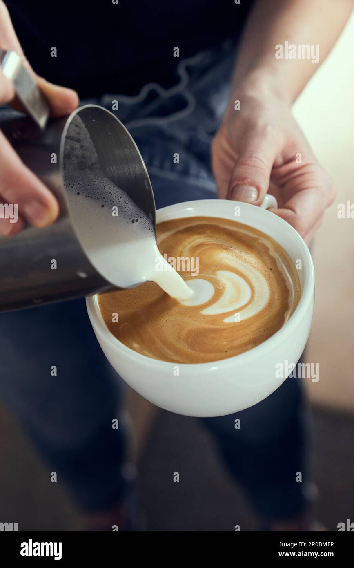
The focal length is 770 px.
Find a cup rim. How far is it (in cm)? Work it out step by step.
Position in the image: (232, 359)
Edge pixels: (105, 342), (311, 257)
Apparent size = sqrt((311 - 105)^2 + (342 - 257)^2) = 223 px
Real size ≈ 10.6 cm
Distance = focal length * real size / apparent size = 770 * 10.6 / 223 = 36.6 cm
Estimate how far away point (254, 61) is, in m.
0.504
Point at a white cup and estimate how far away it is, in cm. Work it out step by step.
Position in the image: (231, 371)
Edge pixels: (166, 409), (292, 228)
Apparent size = sqrt((292 - 166)^2 + (409 - 228)^2) = 221 px
Real size ≈ 10.5 cm
Distance = focal length * real size / apparent size = 770 * 10.5 / 221 = 36.6 cm
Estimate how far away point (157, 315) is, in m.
0.396
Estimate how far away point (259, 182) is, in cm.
43.5
